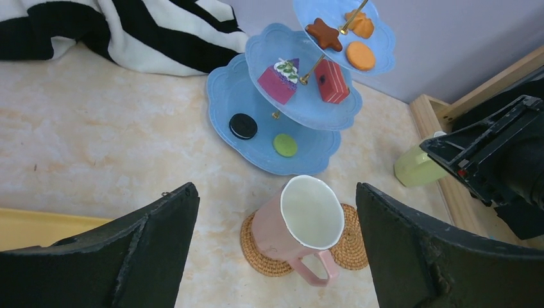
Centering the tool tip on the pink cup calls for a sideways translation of 4.3 centimeters right.
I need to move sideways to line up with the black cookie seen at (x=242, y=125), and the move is 5.5 centimeters left.
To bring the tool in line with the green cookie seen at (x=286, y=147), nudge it right.
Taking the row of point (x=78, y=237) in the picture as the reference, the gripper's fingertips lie above it.
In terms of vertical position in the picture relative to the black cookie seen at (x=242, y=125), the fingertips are further down.
